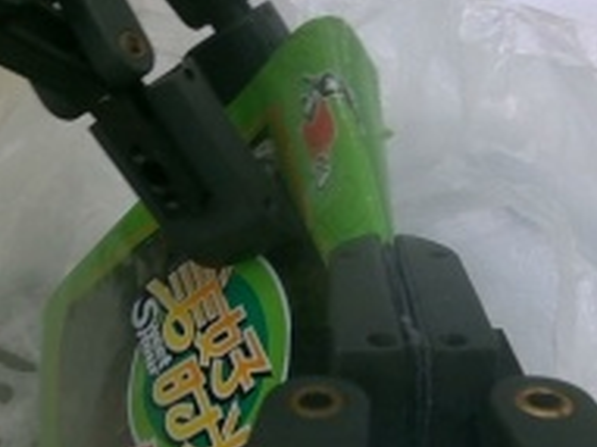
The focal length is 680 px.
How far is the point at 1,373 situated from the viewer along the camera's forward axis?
8.25 inches

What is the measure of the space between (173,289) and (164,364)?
0.057ft

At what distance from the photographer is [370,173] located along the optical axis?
0.116m

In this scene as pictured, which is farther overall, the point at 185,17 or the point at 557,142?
the point at 557,142

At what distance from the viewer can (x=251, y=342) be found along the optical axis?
0.122 meters

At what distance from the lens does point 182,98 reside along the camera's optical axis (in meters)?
0.119

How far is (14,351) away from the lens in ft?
0.701

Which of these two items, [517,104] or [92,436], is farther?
[517,104]

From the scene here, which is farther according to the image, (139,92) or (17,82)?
(17,82)

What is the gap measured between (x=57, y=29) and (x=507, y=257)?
14.9 centimetres

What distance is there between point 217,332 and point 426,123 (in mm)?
134

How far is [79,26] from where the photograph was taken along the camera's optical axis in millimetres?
112

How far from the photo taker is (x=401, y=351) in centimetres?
7.6

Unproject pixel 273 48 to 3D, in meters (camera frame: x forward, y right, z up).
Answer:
(0.153, -0.005, 0.039)

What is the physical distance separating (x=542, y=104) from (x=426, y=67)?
0.043 m

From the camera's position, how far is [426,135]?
0.777ft

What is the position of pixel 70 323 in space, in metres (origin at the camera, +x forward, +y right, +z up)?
(0.182, -0.060, -0.027)
